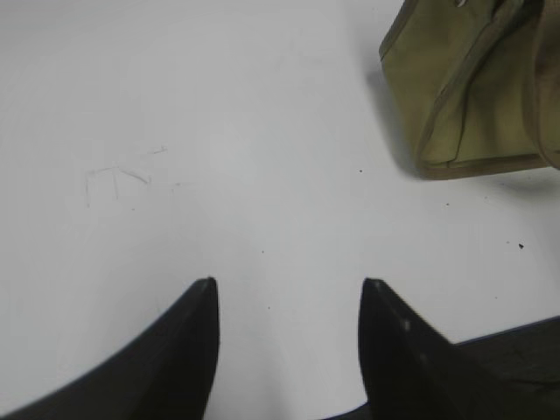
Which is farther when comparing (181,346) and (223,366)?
(223,366)

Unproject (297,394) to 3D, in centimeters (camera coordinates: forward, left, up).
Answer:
(31.1, -1.3, -14.3)

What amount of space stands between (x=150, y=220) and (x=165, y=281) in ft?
0.194

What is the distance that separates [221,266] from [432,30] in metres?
0.257

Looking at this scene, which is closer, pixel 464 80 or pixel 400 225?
pixel 464 80

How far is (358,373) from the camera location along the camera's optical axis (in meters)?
0.319

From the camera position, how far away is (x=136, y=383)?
0.069 metres

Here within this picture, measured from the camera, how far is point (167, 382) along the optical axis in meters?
0.072

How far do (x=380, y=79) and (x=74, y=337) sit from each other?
14.88 inches

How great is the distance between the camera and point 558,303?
1.139 ft

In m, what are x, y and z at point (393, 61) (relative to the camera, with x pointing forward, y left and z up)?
(0.408, -0.107, 0.126)

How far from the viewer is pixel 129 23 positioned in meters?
0.507

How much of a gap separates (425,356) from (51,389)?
0.320 metres

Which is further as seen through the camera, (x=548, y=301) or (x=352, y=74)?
(x=352, y=74)

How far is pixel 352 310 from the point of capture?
13.47 inches

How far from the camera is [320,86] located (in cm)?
46.2

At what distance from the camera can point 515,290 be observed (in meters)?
0.352

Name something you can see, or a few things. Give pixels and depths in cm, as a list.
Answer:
- bag (464, 87): 31.2 cm
